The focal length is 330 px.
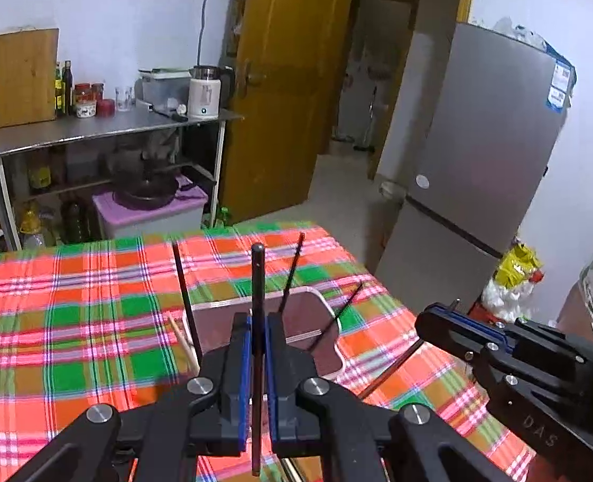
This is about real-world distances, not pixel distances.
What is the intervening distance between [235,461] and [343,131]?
151.80 inches

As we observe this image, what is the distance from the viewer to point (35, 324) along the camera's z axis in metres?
0.339

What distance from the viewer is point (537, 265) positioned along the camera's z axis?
1145 millimetres

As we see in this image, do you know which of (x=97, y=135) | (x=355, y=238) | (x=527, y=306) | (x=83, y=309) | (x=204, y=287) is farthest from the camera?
(x=355, y=238)

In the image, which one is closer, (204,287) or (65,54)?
(204,287)

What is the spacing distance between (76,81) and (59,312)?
1339 mm

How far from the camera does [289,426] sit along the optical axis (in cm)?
7.0

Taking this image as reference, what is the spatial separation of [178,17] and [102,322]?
1.642 metres

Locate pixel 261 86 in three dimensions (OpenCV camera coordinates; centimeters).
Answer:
(-17.1, -81.6, 157.9)

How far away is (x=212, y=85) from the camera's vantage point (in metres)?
1.260

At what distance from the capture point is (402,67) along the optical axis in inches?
104.62

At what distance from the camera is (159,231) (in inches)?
55.43

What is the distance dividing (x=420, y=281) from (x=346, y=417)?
1.398 m

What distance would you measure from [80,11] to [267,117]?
1172 millimetres

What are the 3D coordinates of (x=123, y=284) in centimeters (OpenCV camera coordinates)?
(-27.8, 7.2, 47.2)

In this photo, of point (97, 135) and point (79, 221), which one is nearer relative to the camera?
point (97, 135)

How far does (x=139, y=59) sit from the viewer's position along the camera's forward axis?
1.324 meters

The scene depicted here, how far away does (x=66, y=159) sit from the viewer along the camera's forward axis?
3.950 ft

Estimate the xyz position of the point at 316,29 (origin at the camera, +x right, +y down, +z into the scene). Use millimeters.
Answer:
(153, -1240, 1626)

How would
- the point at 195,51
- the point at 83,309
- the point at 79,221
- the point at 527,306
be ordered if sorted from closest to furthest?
the point at 83,309, the point at 527,306, the point at 79,221, the point at 195,51

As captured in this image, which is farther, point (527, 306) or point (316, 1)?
point (316, 1)

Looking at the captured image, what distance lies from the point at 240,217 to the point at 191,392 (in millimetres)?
1927

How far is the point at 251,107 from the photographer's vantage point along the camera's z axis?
1.600 metres
